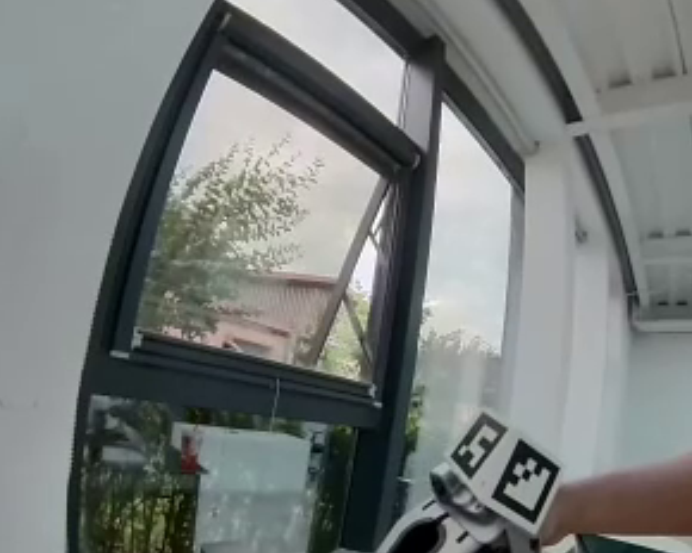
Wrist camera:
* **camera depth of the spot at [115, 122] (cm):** 38
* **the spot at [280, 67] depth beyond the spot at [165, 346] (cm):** 32
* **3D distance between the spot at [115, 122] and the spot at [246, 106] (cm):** 60
